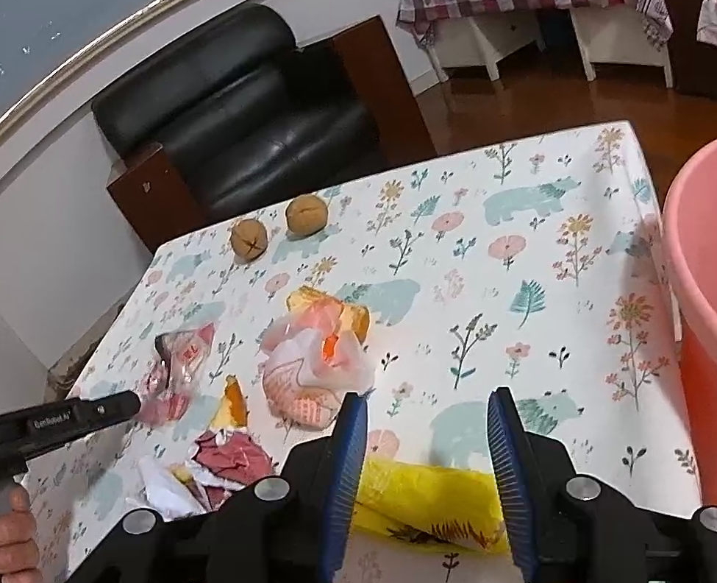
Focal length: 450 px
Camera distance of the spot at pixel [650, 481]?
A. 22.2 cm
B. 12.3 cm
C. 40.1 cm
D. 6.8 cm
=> B
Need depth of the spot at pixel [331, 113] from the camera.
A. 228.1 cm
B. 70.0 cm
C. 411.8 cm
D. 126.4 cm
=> D
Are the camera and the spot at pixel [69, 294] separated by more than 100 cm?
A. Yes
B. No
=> A
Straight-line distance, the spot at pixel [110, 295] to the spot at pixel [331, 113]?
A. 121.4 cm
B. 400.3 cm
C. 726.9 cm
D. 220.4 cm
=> A
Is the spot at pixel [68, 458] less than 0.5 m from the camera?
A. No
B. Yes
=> B
